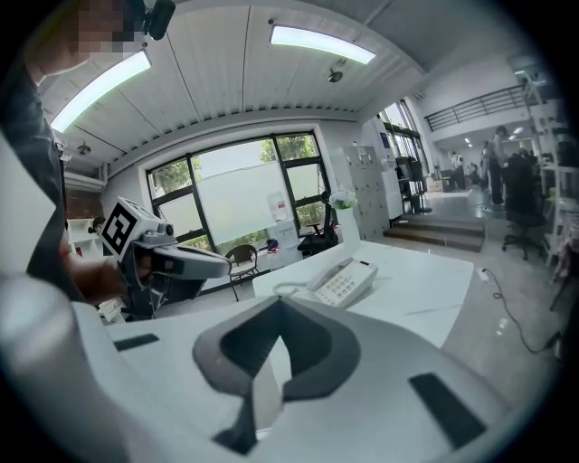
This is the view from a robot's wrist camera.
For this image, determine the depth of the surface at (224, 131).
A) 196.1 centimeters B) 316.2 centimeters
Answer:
A)
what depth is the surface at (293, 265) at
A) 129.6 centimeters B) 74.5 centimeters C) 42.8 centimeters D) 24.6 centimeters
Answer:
B)
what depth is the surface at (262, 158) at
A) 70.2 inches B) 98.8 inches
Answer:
B)
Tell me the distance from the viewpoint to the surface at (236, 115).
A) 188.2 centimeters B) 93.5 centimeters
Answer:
A)
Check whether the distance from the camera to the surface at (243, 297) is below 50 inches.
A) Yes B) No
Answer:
B)
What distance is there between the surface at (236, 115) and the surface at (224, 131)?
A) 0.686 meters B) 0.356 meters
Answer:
B)
